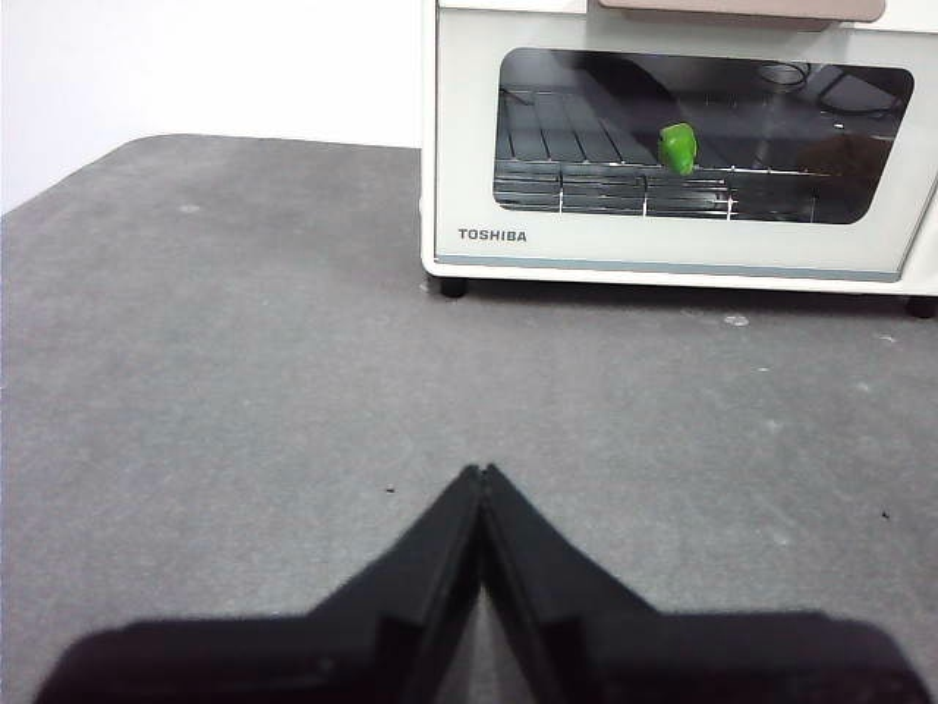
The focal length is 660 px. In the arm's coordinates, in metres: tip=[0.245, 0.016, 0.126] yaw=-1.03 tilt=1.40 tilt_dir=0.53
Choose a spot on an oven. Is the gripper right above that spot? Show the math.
Oven: pixel (674, 147)
Where the gripper would land: below the image
Error right in the image ≈ 0.110 m
Error up in the image ≈ 0.294 m
Image right, in the arm's axes = (cos(yaw), sin(yaw)) = (cos(-1.03), sin(-1.03)) = (0.515, -0.857)
Image up, in the arm's axes = (-sin(yaw), cos(yaw)) = (0.857, 0.515)
Move = error right × image right + error up × image up = 0.110 × (0.515, -0.857) + 0.294 × (0.857, 0.515) = (0.309, 0.057) m
Goal = tip + move = (0.245, 0.016) + (0.309, 0.057) = (0.554, 0.073) m
Distance to move = √(0.309² + 0.057²) = 0.314 m
Lined up (within 0.02 m)? 0.314 ≥ 0.02, so no
